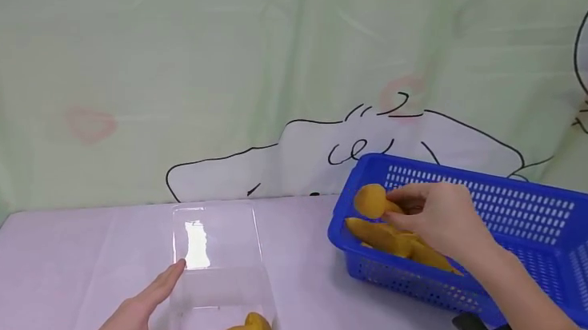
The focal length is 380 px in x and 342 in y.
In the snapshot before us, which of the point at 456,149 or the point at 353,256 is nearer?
the point at 353,256

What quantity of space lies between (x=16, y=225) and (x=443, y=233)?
0.674m

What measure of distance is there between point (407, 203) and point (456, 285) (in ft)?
0.420

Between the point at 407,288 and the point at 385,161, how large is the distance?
0.821 feet

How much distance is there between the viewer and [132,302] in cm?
39.1

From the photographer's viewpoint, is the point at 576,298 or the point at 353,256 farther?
the point at 576,298

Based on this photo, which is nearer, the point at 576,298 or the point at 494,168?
the point at 576,298

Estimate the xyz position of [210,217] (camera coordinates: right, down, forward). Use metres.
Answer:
(-0.151, 0.106, 0.677)

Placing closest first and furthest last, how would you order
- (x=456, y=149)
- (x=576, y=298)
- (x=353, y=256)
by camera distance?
(x=353, y=256) → (x=576, y=298) → (x=456, y=149)

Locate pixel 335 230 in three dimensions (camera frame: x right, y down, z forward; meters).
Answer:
(0.052, 0.097, 0.544)

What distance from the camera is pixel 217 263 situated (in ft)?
1.915

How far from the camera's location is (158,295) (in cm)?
41.4

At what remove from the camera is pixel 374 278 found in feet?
1.888

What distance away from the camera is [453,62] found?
2.249ft

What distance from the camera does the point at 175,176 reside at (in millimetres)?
680

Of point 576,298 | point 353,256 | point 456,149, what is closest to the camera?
point 353,256

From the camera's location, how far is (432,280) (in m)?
0.529

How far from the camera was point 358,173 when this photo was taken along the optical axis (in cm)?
67.2

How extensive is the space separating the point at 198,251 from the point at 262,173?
0.638 ft

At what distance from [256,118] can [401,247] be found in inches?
11.36

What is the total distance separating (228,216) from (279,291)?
0.187 metres

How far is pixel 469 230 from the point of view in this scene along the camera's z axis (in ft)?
1.361

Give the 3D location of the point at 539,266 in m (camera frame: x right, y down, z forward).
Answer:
(0.353, 0.164, 0.672)
